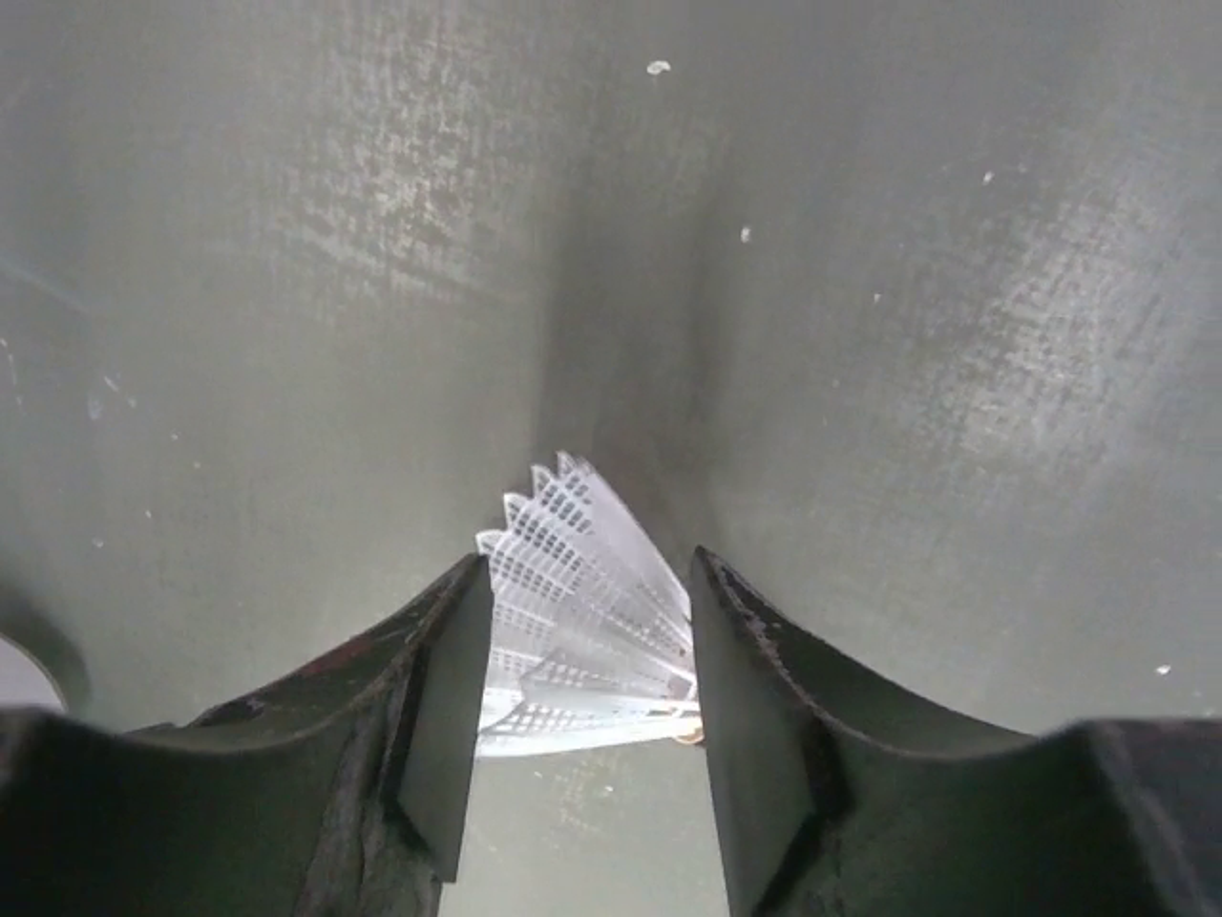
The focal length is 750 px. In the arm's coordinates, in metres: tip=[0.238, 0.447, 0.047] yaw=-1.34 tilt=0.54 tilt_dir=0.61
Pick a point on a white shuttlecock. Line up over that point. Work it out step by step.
White shuttlecock: pixel (592, 667)
Where the gripper would land: (618, 513)
Offset right in the picture ~ -0.003 m
Offset up in the picture ~ -0.033 m
Picture right, in the arm's axes = (cos(yaw), sin(yaw)) = (cos(-1.34), sin(-1.34)) = (0.229, -0.973)
Picture up, in the arm's axes = (-sin(yaw), cos(yaw)) = (0.973, 0.229)
Move = offset right * picture right + offset up * picture up = -0.003 * (0.229, -0.973) + (-0.033) * (0.973, 0.229) = (-0.033, -0.005) m
Goal = tip + move = (0.238, 0.447) + (-0.033, -0.005) = (0.205, 0.442) m
Length of the move = sqrt((-0.033)**2 + (-0.005)**2) = 0.033 m
Lined up before the move (within 0.02 m)? 0.033 >= 0.02, so no
